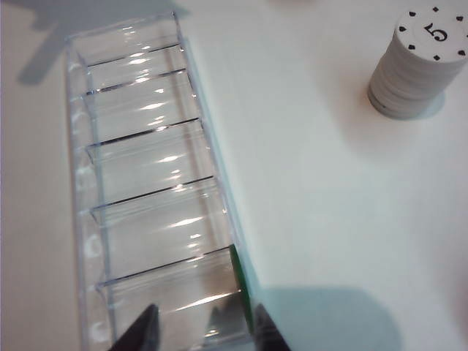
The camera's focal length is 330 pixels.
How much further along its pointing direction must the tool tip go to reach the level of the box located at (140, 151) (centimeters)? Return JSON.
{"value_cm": 12.3}
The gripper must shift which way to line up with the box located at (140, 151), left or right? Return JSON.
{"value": "left"}
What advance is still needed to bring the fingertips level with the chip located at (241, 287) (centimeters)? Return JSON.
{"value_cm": 4.2}
